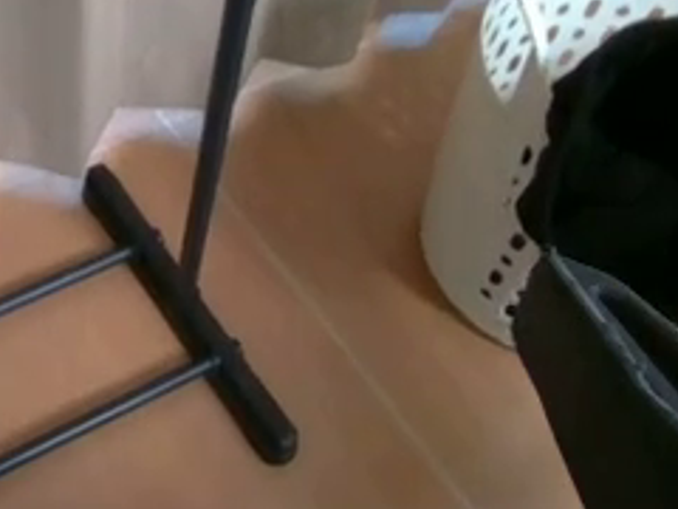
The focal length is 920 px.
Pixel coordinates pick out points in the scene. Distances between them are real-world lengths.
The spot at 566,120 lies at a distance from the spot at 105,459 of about 0.52 m.
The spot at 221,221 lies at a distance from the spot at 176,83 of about 0.18 m.
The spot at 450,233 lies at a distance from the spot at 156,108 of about 0.39 m.
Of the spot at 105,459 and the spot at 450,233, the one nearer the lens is the spot at 105,459.
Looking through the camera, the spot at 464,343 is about 1.08 m away.
